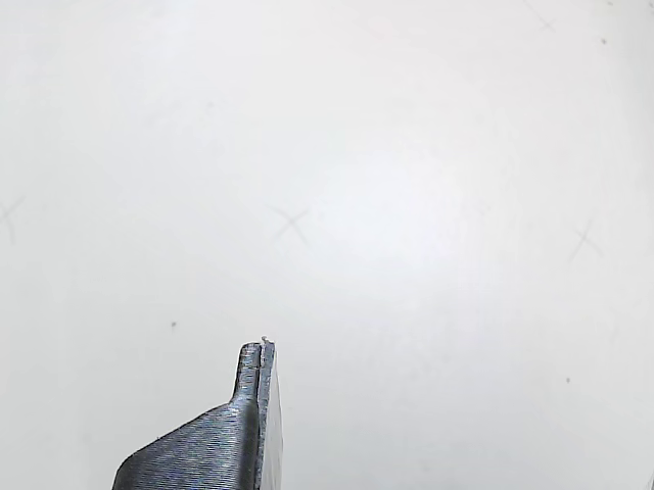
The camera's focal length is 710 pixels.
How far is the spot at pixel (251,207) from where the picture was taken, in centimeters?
Maybe 33.5 cm.
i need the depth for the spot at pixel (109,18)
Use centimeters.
37.3 cm.
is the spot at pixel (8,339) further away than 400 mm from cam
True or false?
false
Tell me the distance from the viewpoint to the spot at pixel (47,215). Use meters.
Close to 0.322 m.
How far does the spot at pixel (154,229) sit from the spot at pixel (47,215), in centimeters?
Straight line: 5.8 cm.
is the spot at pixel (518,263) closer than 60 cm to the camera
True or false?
true
